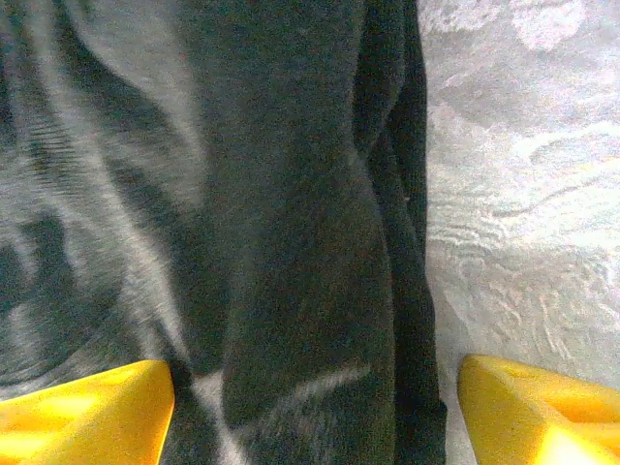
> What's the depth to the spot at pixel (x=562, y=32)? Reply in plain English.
The spot at pixel (x=562, y=32) sits about 2.8 inches away.
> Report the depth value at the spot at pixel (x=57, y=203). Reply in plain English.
Around 4.2 inches.
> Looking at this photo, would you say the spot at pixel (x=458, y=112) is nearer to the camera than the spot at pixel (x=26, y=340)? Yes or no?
yes
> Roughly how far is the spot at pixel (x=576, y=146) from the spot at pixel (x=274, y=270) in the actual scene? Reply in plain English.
They're about 2.6 inches apart.
